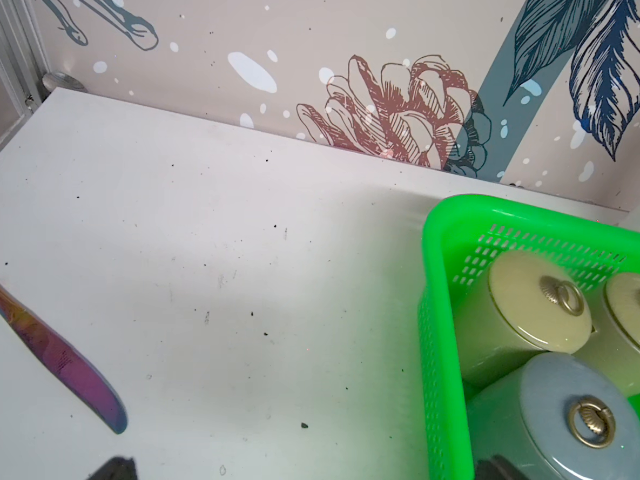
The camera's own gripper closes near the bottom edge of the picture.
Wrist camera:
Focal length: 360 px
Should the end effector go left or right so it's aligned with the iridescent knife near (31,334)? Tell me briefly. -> The iridescent knife near (31,334)? left.
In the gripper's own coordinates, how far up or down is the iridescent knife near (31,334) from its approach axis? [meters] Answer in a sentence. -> You'd move 0.078 m down.
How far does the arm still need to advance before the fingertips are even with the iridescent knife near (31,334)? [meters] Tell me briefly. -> The iridescent knife near (31,334): 0.158 m.
